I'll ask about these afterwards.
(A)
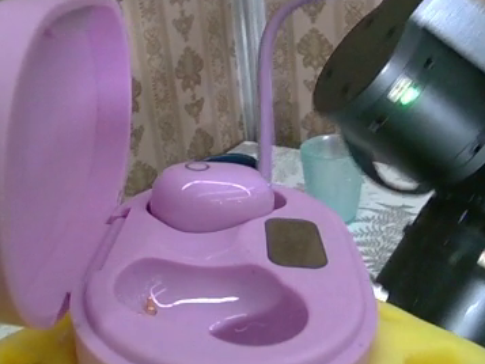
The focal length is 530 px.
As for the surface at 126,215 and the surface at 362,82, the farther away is the surface at 362,82.
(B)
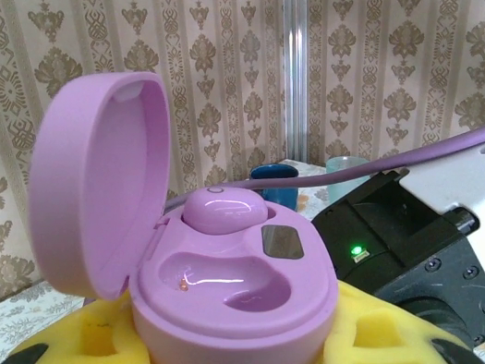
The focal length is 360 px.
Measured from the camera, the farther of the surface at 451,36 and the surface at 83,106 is the surface at 451,36.
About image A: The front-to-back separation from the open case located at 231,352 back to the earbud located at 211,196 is 29 millimeters.
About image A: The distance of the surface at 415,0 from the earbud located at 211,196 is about 147 millimeters.
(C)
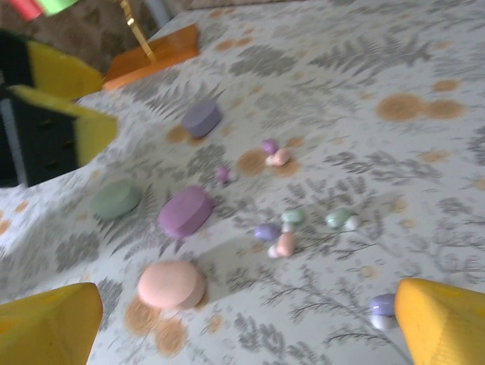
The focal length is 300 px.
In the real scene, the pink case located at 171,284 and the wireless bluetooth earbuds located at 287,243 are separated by 105 millimeters, point to point.
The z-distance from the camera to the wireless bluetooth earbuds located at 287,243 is 258 millimeters.
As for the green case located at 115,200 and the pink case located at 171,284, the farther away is the green case.
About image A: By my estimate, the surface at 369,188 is 749 millimeters from the camera.
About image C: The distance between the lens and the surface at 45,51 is 238 millimeters.
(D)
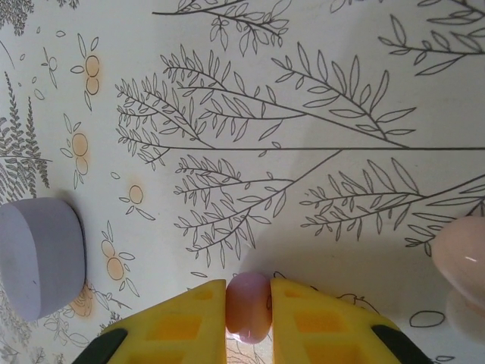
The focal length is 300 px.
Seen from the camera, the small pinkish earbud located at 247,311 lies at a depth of 85 millimeters.
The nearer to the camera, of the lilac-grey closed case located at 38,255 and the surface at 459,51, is the surface at 459,51.
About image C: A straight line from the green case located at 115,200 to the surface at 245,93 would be 238 millimeters long.
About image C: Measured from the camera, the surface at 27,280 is 355 millimeters away.
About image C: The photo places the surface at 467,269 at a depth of 212 millimeters.
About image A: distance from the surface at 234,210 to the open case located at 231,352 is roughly 32 millimeters
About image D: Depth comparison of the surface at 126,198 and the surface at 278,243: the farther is the surface at 126,198.
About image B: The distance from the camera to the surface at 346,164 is 665 millimeters.
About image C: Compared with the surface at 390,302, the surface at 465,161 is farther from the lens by 58 millimeters.
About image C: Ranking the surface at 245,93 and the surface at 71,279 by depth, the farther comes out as the surface at 245,93.
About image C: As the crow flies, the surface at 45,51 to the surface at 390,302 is 326 millimeters.
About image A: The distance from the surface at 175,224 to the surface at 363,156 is 162 millimeters.
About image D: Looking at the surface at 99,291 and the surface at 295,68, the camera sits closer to the surface at 295,68.
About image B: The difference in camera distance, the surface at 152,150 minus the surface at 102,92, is 43 millimeters.
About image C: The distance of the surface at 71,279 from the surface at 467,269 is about 381 millimeters.
